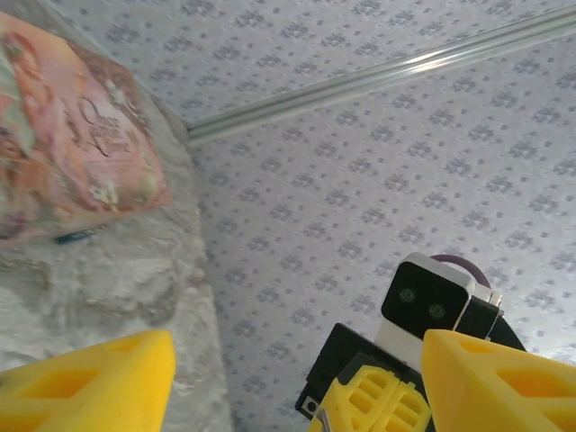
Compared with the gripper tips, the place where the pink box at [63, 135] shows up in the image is higher.
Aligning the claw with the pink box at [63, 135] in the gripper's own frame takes 205 millimetres to the left and 4 millimetres up.
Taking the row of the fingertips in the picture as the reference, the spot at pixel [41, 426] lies below it.
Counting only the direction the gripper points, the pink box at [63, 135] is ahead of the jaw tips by 236 millimetres.
